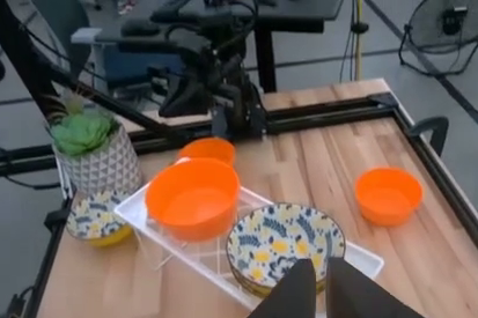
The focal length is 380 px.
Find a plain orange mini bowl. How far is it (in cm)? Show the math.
Position in the image: (191, 196)
Opposite edges: (145, 200), (236, 200)
Size in the image = 236 - 145 = 91 px
Real size ~ 11.5 cm
Depth = focal length * real size / size in the image = 380 * 11.5 / 91 = 48.0 cm
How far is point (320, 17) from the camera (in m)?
0.995
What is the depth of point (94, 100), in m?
0.737
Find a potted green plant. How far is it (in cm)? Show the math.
Position in the image: (94, 148)
Opposite edges: (70, 97), (111, 189)
Size in the image = sqrt((111 - 70)**2 + (189 - 97)**2) = 101 px
Real size ~ 18.3 cm
Depth = focal length * real size / size in the image = 380 * 18.3 / 101 = 68.9 cm
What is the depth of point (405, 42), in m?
2.945
